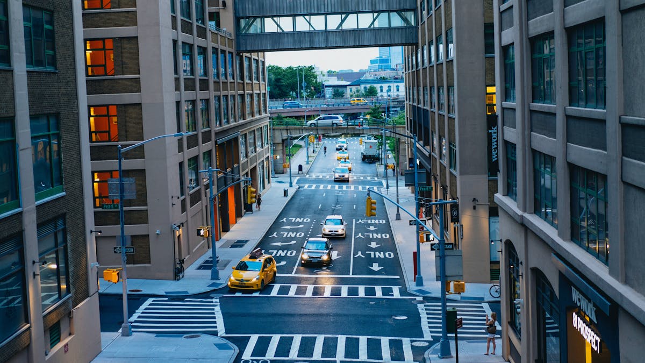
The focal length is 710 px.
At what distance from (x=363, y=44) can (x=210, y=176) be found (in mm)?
26818

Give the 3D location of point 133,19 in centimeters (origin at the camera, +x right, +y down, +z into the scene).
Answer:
(-1093, -937, 4084)

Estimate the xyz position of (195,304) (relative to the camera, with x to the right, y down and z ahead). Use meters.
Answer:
(-6.67, 6.46, 37.28)

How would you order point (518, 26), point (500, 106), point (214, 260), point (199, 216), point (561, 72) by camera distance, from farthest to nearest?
point (199, 216)
point (214, 260)
point (500, 106)
point (518, 26)
point (561, 72)

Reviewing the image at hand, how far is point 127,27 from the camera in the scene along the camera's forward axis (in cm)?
4084

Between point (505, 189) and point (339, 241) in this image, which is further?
point (339, 241)

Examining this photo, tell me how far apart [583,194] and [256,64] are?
62857 mm

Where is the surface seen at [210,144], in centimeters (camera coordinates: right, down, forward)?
(-839, -275, 5322)

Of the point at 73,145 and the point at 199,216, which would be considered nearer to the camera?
the point at 73,145

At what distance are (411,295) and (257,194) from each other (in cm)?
3533

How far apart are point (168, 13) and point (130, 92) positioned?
212 inches

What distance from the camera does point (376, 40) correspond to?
2562 inches

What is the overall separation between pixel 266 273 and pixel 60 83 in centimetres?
1762

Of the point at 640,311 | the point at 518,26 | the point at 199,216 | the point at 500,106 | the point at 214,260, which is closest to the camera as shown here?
the point at 640,311

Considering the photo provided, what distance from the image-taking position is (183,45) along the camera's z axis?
4716 cm

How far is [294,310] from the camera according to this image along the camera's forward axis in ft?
116

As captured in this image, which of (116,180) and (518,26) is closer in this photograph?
(518,26)

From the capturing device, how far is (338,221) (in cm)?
5609

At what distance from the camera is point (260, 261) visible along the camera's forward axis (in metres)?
40.2

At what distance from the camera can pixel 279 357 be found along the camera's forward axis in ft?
92.8

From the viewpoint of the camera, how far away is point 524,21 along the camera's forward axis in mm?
23125

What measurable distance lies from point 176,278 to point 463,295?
16973 millimetres

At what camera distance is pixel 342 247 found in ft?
172
